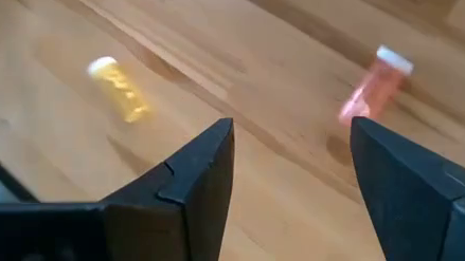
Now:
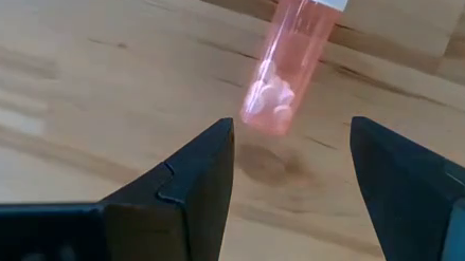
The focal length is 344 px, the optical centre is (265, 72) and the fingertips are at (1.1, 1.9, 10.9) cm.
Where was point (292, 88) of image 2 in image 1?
[369, 109]
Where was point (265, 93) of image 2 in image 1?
[354, 108]
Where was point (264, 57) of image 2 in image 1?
[358, 88]
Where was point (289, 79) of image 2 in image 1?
[369, 104]
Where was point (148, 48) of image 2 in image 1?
[295, 68]
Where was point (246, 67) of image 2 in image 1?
[347, 91]
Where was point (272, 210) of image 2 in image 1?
[341, 181]
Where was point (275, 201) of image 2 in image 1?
[343, 175]
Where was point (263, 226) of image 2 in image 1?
[333, 190]
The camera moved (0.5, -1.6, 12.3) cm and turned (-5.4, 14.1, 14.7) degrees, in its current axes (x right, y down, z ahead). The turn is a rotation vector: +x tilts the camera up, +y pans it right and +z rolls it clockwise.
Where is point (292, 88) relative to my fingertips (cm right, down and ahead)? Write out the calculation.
Match in image 1: (369, 109)
Lens distortion: small
With the camera's turn undone = (369, 109) rotated by (5.4, -14.1, -14.7) degrees = (284, 60)
Shift in y = 60 − 88 = -28 px
Pixels from centre = 60 − 72 = -12 px
Depth = (focal length × move down − pixels from centre × move ahead) / shift = (344 × (-1.6) − (-12) × 12.3) / (-28) = (-550.4 − (-147.6)) / (-28) = -402.8 / (-28) = 14.4 cm
Right of the camera = (x − centre x) × depth / focal length = (292 − 265) × 14.4 / 344 = 1.1 cm
Down from the camera = (y − centre y) × depth / focal length = (88 − 72) × 14.4 / 344 = 0.7 cm
Offset = (right, down, depth) − fingertips = (1.1, 0.7, 14.4) − (1.1, 1.9, 10.9) = (0.0, -1.2, 3.5) cm
Is that point where the fingertips would close? no
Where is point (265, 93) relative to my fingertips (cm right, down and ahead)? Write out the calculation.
Match in image 1: (354, 108)
Lens distortion: small
With the camera's turn undone = (354, 108) rotated by (5.4, -14.1, -14.7) degrees = (270, 63)
Shift in y = 63 − 93 = -30 px
Pixels from centre = 63 − 72 = -9 px
Depth = (focal length × move down − pixels from centre × move ahead) / shift = (344 × (-1.6) − (-9) × 12.3) / (-30) = (-550.4 − (-110.7)) / (-30) = -439.7 / (-30) = 14.7 cm
Right of the camera = (x − centre x) × depth / focal length = (265 − 265) × 14.7 / 344 = 0.0 cm
Down from the camera = (y − centre y) × depth / focal length = (93 − 72) × 14.7 / 344 = 0.9 cm
Offset = (right, down, depth) − fingertips = (0.0, 0.9, 14.7) − (1.1, 1.9, 10.9) = (-1.1, -1.0, 3.8) cm
Is that point where the fingertips would close? no
